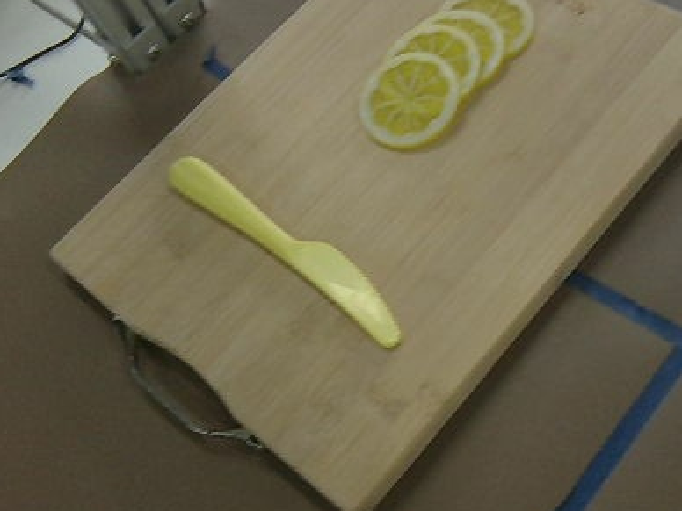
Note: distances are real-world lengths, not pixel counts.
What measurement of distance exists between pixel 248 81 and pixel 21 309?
185 mm

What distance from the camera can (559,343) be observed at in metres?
0.39

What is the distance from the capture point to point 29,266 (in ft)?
1.63

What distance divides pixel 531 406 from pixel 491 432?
0.02 m

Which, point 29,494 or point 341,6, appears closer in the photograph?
point 29,494

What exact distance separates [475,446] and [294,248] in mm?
140

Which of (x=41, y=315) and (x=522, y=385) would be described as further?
(x=41, y=315)

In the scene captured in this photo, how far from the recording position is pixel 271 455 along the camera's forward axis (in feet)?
1.30

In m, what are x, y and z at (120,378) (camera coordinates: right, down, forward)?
(-0.117, 0.066, 0.443)

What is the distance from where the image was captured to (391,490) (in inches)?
14.69

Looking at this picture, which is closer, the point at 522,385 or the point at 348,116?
the point at 522,385

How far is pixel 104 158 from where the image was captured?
20.67 inches

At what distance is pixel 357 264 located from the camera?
0.42 metres

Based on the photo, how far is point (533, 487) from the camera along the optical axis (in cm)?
35.7

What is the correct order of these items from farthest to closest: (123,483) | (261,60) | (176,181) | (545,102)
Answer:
(261,60) → (176,181) → (545,102) → (123,483)

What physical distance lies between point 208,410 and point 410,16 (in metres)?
0.26

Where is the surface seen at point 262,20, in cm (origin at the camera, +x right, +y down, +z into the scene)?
(-5.0, -15.3, 55.2)

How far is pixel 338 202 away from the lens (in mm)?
439

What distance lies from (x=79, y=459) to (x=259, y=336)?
0.11 metres

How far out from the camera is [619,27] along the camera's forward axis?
0.45 m

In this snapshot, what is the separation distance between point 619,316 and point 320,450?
15.7cm

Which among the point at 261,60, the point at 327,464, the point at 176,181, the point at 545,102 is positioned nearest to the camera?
the point at 327,464

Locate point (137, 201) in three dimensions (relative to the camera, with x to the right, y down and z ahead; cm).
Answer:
(-11.2, -3.0, 47.1)
